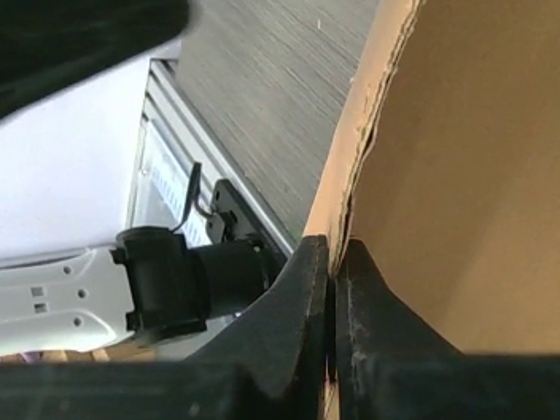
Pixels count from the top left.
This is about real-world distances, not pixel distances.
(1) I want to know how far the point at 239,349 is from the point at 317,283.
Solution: 1.2 inches.
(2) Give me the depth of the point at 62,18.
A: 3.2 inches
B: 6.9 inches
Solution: A
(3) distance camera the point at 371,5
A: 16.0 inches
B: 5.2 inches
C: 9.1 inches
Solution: A
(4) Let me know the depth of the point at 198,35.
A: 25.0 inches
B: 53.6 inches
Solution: A
